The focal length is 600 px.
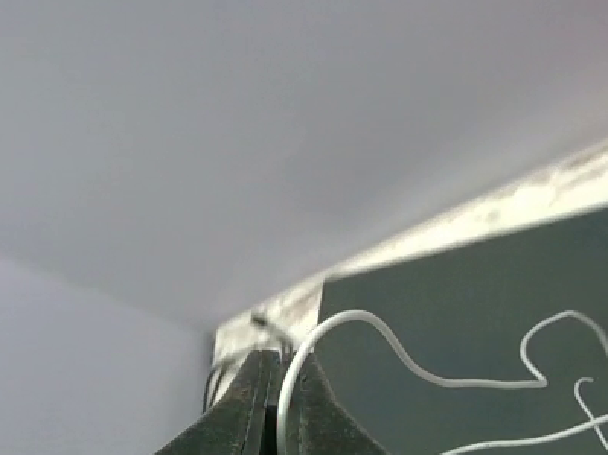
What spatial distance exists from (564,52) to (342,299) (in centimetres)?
42.5

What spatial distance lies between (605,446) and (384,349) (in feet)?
0.978

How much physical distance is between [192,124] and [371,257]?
0.348 meters

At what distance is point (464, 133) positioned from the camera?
0.722 m

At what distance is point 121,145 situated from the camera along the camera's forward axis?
75.9 cm

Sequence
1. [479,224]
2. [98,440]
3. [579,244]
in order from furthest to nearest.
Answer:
[98,440], [479,224], [579,244]

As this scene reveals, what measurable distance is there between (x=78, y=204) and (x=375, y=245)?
1.441 feet

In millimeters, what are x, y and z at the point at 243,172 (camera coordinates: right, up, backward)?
(-79, 70, -793)

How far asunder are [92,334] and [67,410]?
139 mm

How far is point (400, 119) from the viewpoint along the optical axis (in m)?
0.707

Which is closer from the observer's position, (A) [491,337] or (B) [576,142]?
(A) [491,337]

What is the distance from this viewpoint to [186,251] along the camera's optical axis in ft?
3.129

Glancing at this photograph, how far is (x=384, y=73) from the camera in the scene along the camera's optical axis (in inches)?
25.75

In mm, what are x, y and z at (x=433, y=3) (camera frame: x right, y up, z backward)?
(123, 211, -585)

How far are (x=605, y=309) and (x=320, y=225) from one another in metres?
0.421

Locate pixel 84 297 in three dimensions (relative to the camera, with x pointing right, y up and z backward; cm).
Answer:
(-38.3, -12.3, -104.1)

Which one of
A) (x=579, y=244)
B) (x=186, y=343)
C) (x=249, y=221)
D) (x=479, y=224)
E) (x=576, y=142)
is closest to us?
(x=579, y=244)

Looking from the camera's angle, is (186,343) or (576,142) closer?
(576,142)

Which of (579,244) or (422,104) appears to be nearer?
(579,244)

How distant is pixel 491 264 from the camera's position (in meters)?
0.696

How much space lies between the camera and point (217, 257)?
3.164 feet

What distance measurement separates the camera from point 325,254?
0.953 meters

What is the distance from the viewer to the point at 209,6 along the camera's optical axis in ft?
1.965
